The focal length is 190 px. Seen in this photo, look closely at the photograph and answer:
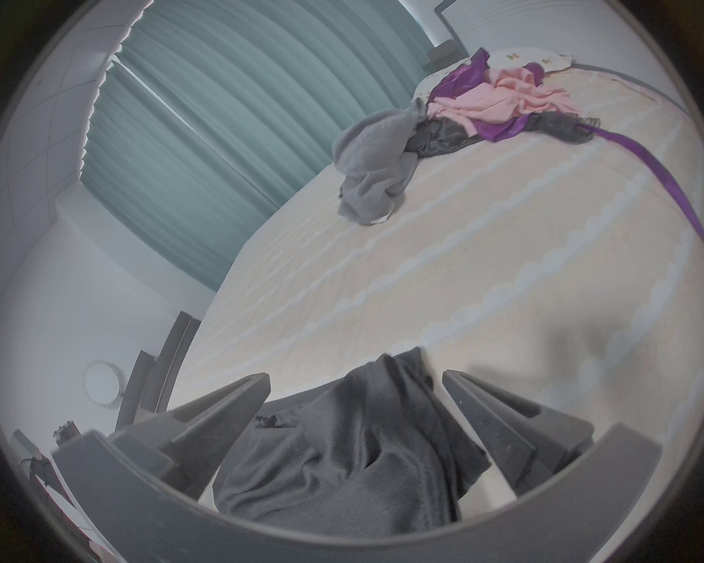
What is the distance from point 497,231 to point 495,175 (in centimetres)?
9.8

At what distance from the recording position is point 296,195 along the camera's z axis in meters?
1.076

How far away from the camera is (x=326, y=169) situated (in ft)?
3.142

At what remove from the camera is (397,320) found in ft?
0.529

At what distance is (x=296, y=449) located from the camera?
12.4cm

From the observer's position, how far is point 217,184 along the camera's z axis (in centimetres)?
128.4

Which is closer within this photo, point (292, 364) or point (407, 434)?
point (407, 434)

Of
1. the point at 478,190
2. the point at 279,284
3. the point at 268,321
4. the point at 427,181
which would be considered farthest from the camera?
the point at 279,284

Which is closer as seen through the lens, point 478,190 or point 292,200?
point 478,190

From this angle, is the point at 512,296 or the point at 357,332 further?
the point at 357,332

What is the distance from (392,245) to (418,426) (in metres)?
0.182

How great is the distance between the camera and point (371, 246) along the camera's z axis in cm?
24.7

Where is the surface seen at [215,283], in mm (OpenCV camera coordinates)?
(-1738, 16, 2113)

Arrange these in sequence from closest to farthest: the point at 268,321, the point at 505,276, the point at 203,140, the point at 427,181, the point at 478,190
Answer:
the point at 505,276 < the point at 478,190 < the point at 427,181 < the point at 268,321 < the point at 203,140

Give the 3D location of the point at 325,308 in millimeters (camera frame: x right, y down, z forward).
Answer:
(-33, 33, 234)

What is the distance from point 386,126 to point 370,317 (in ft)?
0.990

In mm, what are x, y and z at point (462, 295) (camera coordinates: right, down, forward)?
(86, 11, 134)

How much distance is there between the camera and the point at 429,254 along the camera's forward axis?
17.8 cm

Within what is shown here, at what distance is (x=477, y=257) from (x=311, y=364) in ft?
0.633

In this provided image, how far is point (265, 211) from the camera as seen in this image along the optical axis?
1521 millimetres

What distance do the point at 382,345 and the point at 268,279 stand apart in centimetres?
37.2

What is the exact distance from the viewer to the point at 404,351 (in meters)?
0.140

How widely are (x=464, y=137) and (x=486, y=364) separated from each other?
0.351 m
